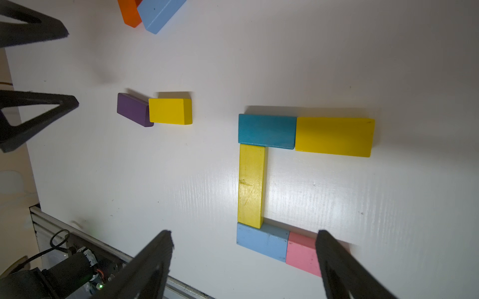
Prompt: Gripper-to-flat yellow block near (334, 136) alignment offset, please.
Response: right by 8.0 centimeters, up by 3.1 centimeters

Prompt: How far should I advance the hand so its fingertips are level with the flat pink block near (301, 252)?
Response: 4.8 centimeters

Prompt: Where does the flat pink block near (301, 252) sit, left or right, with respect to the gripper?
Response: right

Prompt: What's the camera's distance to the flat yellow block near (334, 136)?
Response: 14.6 centimeters

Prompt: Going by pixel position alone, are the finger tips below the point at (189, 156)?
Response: yes

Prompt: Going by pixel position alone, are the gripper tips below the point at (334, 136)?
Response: yes

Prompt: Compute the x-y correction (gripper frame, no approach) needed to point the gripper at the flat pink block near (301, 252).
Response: right by 6.1 centimeters, down by 8.0 centimeters

